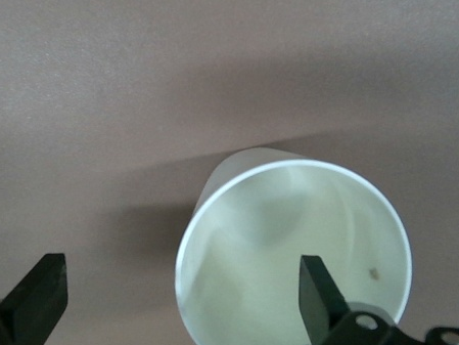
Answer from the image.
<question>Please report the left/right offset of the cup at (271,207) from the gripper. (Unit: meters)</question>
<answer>right: 0.044</answer>
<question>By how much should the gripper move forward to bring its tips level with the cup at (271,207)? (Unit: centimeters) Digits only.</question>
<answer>4.7</answer>
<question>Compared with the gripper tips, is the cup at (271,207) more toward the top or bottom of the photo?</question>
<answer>top</answer>
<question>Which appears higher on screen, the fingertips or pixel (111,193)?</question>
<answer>pixel (111,193)</answer>
